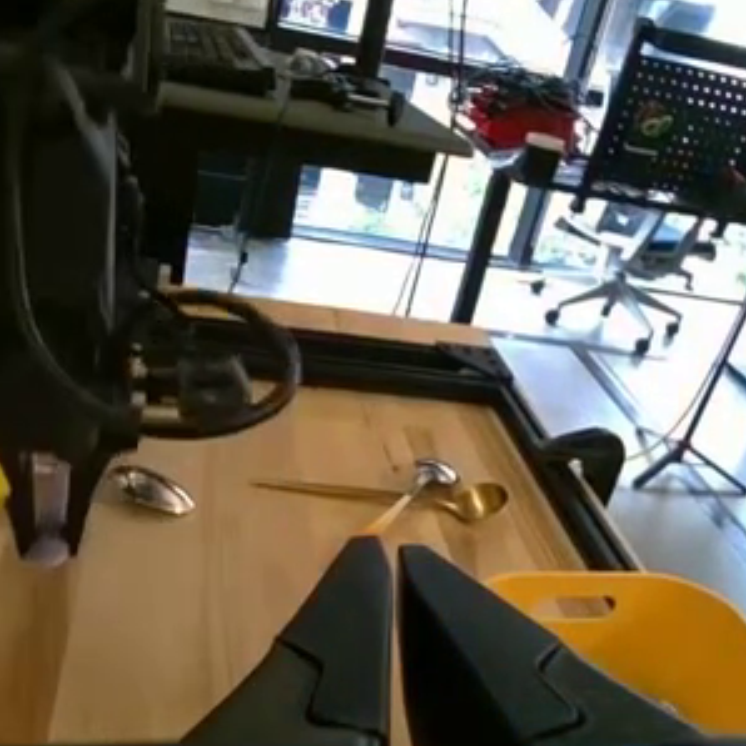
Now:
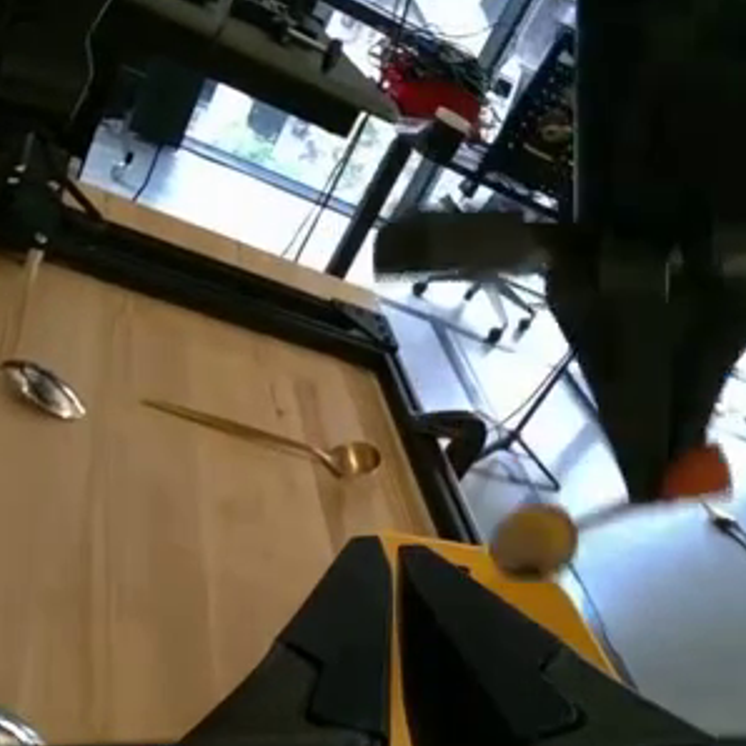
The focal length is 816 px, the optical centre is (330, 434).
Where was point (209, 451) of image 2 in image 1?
[324, 521]
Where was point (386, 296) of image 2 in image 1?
[520, 332]
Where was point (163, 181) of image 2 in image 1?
[276, 271]
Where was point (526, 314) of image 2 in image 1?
[672, 317]
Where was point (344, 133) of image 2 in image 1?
[427, 181]
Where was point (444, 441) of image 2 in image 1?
[575, 465]
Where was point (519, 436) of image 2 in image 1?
[690, 445]
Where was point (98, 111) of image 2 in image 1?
[186, 218]
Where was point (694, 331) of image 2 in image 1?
moved
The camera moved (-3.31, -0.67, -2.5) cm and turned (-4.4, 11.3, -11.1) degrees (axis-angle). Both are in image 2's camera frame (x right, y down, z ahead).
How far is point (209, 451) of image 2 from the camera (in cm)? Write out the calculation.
Same point in image 1: (324, 521)
Lens distortion: small
With the camera's turn undone = (324, 521) rotated by (4.4, -11.3, 11.1) degrees = (151, 441)
Disparity in x = 151 - 209 = -58 px
Pixels from centre = 151 - 330 = -179 px
Depth = (focal length * move right - pixels from centre * move ahead) / disparity = (816 * (-3.31) - (-179) * (-2.5)) / (-58) = (-2700.96 - 447.5) / (-58) = -3148.46 / (-58) = 54.3 cm
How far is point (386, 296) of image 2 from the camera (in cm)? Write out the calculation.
Same point in image 1: (520, 332)
Lens distortion: small
With the camera's turn undone = (520, 332) rotated by (4.4, -11.3, 11.1) degrees = (379, 294)
Disparity in x = 379 - 386 = -7 px, too small to triangulate
Estimated depth ≈ 346.3 cm
